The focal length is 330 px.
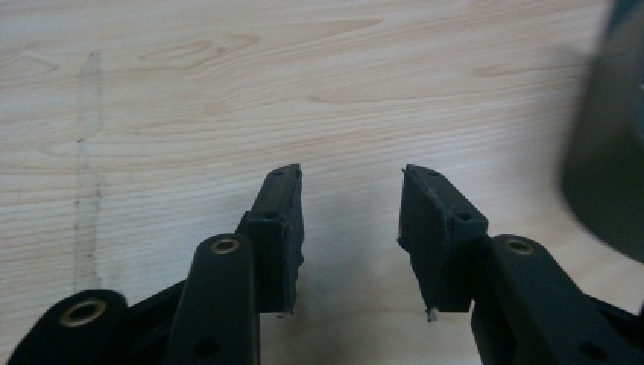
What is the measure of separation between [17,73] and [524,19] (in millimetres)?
282

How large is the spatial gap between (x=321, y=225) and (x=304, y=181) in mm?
21

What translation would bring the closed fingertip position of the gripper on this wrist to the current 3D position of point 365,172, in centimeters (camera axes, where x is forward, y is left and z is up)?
(2.8, -0.9, 1.2)

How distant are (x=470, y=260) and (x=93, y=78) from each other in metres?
0.183

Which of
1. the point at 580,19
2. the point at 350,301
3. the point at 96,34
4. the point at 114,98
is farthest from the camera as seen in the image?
the point at 580,19

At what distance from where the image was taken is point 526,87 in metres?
0.174

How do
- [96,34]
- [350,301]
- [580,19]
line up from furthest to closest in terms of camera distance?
[580,19], [96,34], [350,301]

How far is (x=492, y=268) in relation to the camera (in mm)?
67

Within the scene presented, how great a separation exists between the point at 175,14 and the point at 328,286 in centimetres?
17.3

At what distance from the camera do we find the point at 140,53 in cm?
17.0

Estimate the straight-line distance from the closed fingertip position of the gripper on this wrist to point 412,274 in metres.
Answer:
0.036

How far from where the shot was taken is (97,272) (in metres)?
0.115

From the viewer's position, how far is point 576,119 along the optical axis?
0.540ft

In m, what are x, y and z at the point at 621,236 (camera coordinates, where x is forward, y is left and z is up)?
(0.126, -0.115, -0.021)

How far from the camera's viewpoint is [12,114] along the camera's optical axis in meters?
0.147

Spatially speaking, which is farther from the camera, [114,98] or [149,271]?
[114,98]

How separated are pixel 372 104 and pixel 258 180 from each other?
68mm

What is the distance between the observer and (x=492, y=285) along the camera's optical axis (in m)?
0.066

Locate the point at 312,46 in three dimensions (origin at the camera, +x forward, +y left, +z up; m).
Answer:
(0.180, 0.006, 0.075)

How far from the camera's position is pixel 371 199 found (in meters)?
0.136

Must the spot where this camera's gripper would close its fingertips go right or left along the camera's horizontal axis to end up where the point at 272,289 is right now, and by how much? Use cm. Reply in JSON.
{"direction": "left", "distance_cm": 2.1}

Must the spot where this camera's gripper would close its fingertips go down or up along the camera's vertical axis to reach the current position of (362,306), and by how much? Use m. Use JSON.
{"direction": "down", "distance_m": 0.036}

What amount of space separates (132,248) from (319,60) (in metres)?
0.125

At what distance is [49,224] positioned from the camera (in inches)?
4.84

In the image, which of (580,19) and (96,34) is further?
(580,19)

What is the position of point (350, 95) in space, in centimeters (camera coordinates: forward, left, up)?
(16.4, -1.4, 4.3)

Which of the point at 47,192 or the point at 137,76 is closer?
the point at 47,192
